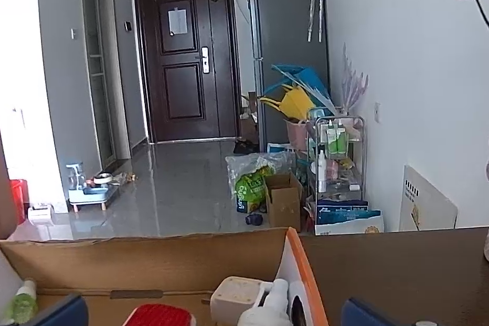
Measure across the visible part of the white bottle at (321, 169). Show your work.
Physical size ~ 23.4 cm
Edge pixels: (321, 146), (321, 193)
Size in the image = 193 - 146 = 47 px
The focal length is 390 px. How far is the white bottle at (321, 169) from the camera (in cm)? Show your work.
Depth = focal length * physical size / size in the image = 390 * 23.4 / 47 = 194.2 cm
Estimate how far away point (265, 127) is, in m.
2.921
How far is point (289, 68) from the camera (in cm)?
244.1
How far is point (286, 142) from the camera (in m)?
2.840
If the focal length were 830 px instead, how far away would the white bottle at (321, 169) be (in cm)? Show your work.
Depth = focal length * physical size / size in the image = 830 * 23.4 / 47 = 413.2 cm
